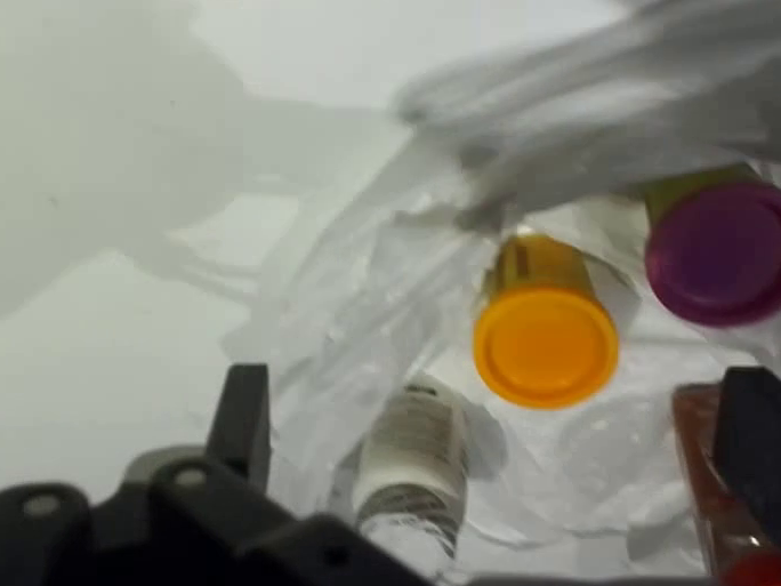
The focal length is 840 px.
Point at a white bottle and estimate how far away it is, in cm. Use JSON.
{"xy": [408, 495], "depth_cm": 31.8}
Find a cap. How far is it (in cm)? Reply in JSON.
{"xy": [732, 241], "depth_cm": 26.7}
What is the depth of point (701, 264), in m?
0.27
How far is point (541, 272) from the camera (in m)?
0.30
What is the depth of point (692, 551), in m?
0.38
